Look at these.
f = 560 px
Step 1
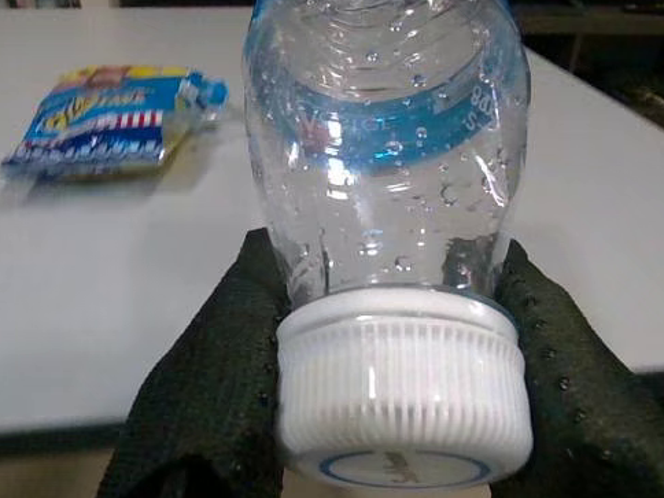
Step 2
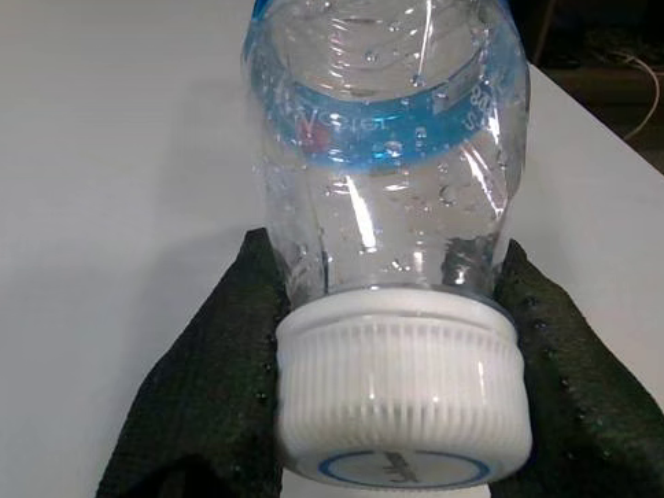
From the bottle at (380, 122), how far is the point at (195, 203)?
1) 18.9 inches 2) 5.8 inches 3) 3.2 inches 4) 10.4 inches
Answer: 2)
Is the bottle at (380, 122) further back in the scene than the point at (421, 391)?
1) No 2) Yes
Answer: 2)
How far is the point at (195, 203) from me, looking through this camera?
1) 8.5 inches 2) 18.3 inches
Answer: 1)
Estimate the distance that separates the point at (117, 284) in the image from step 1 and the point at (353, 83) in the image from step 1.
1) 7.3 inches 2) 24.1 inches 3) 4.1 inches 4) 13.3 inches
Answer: 1)
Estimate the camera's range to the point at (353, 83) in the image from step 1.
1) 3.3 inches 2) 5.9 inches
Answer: 1)
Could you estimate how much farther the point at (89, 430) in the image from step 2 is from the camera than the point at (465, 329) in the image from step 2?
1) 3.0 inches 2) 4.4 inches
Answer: 1)
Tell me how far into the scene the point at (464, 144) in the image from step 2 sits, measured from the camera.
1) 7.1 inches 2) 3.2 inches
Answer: 2)
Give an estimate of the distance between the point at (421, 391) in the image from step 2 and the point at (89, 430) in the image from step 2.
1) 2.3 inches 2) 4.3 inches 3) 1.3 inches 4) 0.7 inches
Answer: 2)
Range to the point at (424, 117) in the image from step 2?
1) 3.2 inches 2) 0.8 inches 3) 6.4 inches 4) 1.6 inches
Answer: 1)
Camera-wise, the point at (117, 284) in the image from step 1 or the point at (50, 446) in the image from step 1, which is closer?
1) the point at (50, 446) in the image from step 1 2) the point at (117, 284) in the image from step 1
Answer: 1)
